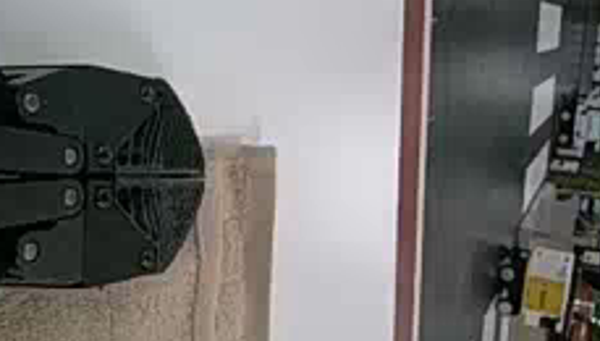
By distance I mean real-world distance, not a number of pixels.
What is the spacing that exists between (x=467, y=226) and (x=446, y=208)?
68.4 centimetres

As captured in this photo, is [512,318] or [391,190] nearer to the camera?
[391,190]

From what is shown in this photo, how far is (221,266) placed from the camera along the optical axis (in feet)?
0.780

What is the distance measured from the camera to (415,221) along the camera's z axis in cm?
304.1

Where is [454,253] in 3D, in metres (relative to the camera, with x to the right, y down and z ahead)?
(1.094, 0.584, 3.890)

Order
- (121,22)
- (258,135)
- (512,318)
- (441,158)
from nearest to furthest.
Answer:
(121,22) < (258,135) < (441,158) < (512,318)

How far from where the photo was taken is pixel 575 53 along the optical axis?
9.334m

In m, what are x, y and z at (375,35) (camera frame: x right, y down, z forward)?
(0.049, -0.086, 0.358)

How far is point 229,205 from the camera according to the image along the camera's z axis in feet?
0.782

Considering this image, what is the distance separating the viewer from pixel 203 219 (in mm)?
227

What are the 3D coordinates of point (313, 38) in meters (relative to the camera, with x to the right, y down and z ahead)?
(0.008, -0.068, 0.295)

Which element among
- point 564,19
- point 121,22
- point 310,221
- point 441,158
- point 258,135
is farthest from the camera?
point 564,19

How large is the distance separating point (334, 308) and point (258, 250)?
0.385 feet

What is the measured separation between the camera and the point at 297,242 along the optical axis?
1.004ft

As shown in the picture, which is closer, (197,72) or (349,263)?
(197,72)

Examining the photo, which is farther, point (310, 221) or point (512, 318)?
point (512, 318)

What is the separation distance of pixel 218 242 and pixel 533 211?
23.598 feet

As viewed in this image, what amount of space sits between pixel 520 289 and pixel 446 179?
8.265 ft

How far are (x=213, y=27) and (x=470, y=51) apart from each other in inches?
144.09

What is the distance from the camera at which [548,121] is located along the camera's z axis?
7.354m

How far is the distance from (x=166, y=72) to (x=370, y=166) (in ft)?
0.619

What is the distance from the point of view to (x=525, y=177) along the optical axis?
618.1 centimetres

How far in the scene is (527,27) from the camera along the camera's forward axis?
17.443 feet
